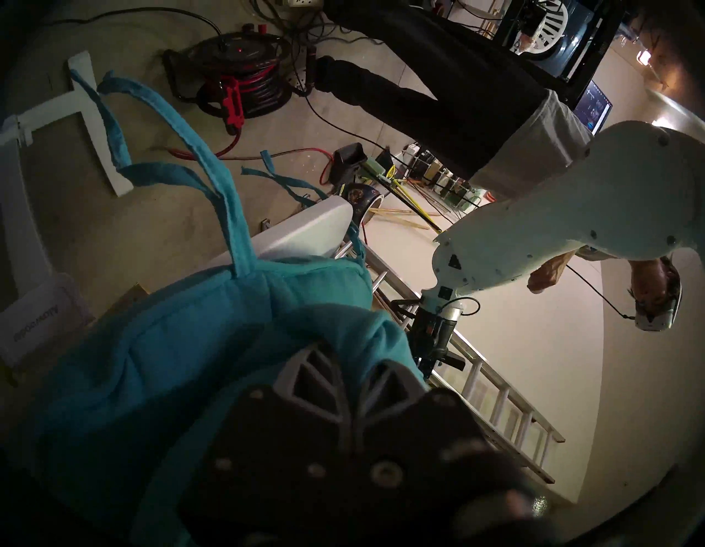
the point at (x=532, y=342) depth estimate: 2.193 m
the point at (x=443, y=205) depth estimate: 2.889 m
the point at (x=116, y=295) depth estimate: 0.957 m
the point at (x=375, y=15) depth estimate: 0.738 m
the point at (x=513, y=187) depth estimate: 0.798 m
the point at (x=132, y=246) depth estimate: 0.909 m
